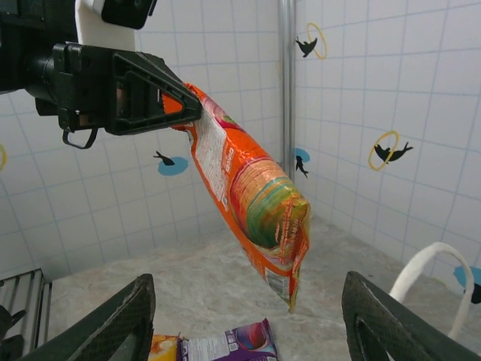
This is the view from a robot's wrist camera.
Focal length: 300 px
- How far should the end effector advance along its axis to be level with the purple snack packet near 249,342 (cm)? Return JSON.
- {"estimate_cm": 22.9}
